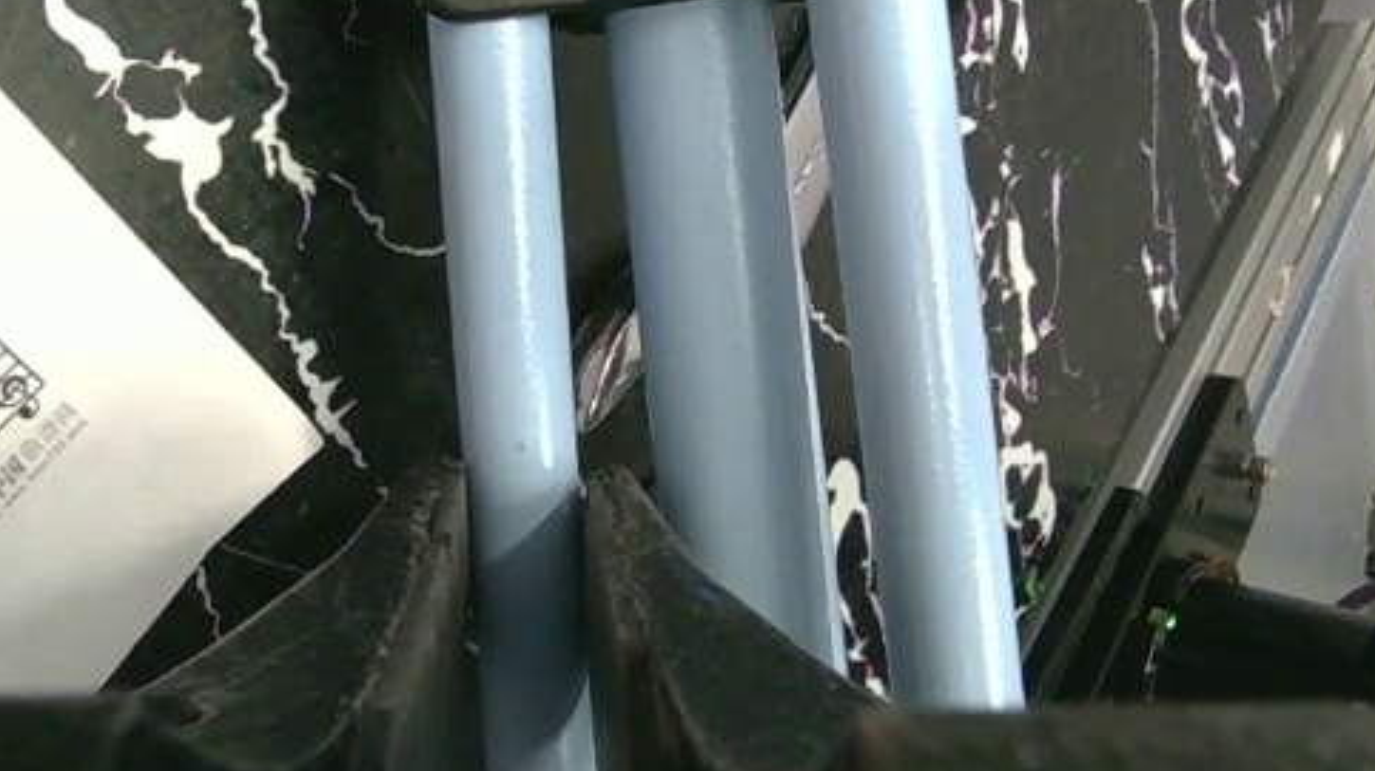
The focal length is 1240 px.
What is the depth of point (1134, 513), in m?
0.368
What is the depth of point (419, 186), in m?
0.164
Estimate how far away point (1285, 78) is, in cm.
43.3
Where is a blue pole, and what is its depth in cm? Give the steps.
Position in the image: (881, 21)
Edge pixels: (840, 258), (973, 243)
Size in pixels = sqrt((973 - 840)^2 + (258 - 243)^2) = 134 px
True size ≈ 1.3 cm
Depth = focal length * true size / size in pixels = 1240 * 1.3 / 134 = 12.0 cm
